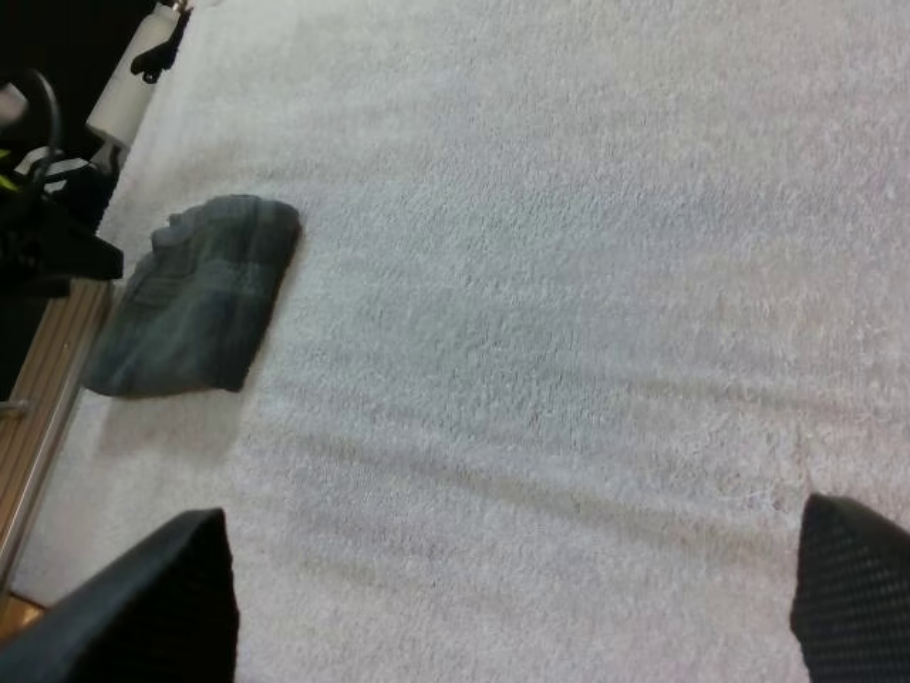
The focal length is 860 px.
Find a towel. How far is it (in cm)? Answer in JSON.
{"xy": [188, 326], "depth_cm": 60.4}
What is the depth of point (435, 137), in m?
0.592
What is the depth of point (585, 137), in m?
0.518
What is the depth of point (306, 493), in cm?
54.5
